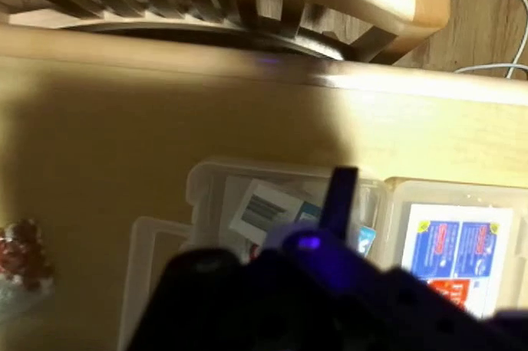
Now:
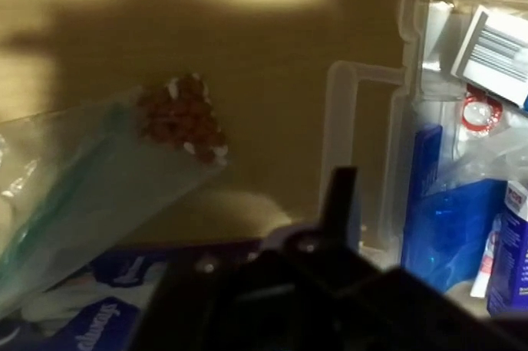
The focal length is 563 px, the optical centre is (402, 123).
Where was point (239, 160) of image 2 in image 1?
[59, 291]
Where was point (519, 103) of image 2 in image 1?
hidden
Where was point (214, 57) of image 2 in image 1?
[49, 207]
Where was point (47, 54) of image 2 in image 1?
out of view
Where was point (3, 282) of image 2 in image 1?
out of view
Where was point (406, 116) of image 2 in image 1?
hidden
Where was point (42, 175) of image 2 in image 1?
out of view
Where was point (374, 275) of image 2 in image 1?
on the gripper
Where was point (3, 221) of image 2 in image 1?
out of view
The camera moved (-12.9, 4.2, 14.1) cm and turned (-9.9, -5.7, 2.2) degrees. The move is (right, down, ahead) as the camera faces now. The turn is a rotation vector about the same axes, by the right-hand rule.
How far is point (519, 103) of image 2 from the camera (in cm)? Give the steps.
Match in image 1: hidden, so can't triangulate
Depth by eye ≈ 35.0 cm
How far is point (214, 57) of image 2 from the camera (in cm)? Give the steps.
Match in image 1: (49, 207)
Lens distortion: small
Without the rotation = (49, 207) rotated by (9.9, 5.7, -2.2) degrees = (128, 119)
Parallax in x = 128 − 214 = -86 px
Pixels from centre = 128 − 402 = -274 px
Depth = (focal length × move right − pixels from centre × move ahead) ÷ parallax = (563 × (-12.9) − (-274) × 14.1) ÷ (-86) = (-7262.7 − (-3863.4)) ÷ (-86) = -3399.3 ÷ (-86) = 39.5 cm
